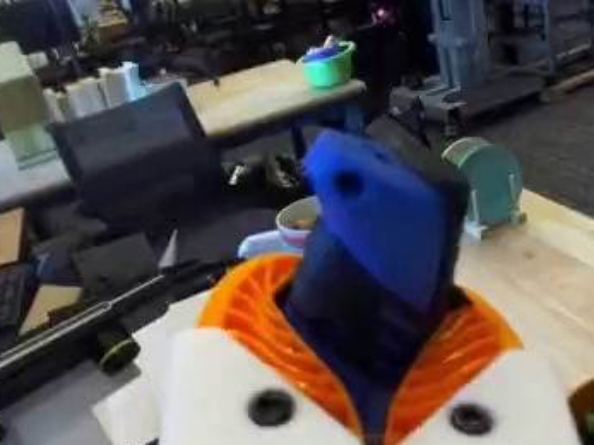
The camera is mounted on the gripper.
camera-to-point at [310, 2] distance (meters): 5.28
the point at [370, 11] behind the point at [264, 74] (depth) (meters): 1.93
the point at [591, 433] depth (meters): 0.44
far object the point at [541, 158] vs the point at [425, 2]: point at [425, 2]
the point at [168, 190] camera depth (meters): 2.20
